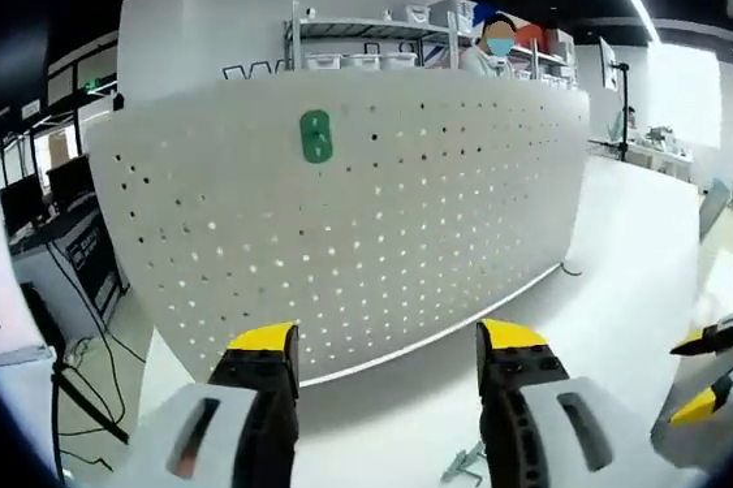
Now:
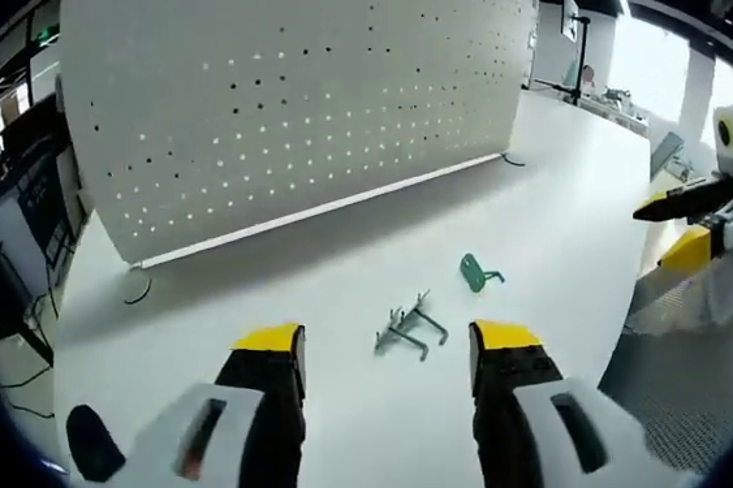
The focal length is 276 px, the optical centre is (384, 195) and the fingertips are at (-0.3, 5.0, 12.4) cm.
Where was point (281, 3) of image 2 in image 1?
[344, 187]
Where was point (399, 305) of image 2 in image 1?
[463, 448]
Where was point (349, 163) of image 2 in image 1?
[405, 311]
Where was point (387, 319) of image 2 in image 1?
[453, 460]
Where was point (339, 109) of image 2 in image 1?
[397, 271]
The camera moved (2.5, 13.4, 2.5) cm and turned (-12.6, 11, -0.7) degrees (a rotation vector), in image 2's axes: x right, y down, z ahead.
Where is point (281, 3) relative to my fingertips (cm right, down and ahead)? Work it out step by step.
In image 1: (344, 187)
Lens distortion: too large to triangulate
Estimated depth ≈ 20.5 cm
Right of the camera ≈ -9.9 cm
Down from the camera ≈ -18.7 cm
Offset = (right, down, depth) - fingertips = (-9.9, -18.7, 20.5) - (-0.3, 5.0, 12.4) = (-9.6, -23.7, 8.1) cm
Between the fingers? no
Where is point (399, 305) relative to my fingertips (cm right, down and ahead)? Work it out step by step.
In image 1: (463, 448)
Lens distortion: too large to triangulate
Estimated depth ≈ 24.2 cm
Right of the camera ≈ 1.3 cm
Down from the camera ≈ 10.2 cm
Offset = (right, down, depth) - fingertips = (1.3, 10.2, 24.2) - (-0.3, 5.0, 12.4) = (1.6, 5.2, 11.8) cm
Between the fingers? no
